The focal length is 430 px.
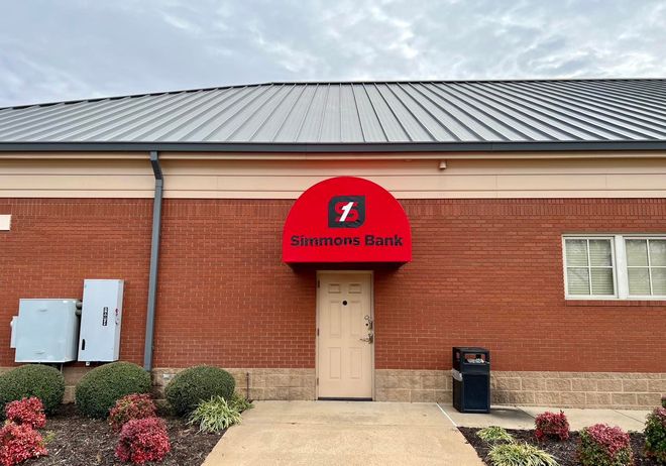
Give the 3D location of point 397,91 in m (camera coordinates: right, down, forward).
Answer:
(2.07, -4.57, 14.02)

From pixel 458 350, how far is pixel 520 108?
272 inches

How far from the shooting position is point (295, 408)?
23.8ft

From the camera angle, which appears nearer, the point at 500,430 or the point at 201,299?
the point at 500,430

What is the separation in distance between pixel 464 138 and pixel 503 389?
4603 mm

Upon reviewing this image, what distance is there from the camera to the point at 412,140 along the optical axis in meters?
8.08

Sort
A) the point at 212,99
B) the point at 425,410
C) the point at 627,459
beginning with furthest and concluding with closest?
the point at 212,99 → the point at 425,410 → the point at 627,459

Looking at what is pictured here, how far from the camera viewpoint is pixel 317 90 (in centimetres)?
1438

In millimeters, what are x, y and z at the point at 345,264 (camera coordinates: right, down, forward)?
(233, 586, 8016)

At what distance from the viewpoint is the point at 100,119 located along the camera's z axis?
1054cm

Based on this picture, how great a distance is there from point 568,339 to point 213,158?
7221mm

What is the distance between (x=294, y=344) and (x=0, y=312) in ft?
17.9

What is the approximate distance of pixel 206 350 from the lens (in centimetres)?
785

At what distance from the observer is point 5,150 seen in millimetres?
8086

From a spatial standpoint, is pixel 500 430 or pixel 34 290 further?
pixel 34 290

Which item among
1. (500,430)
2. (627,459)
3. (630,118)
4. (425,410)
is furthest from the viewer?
(630,118)

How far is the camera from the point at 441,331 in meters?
7.82

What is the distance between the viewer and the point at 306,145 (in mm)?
7988

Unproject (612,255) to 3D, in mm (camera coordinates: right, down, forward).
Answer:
(5126, 417, 7984)

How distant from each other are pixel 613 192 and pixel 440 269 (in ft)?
11.5

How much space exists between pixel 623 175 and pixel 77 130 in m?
11.0

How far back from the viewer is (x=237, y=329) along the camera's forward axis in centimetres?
789

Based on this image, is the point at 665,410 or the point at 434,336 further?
the point at 434,336
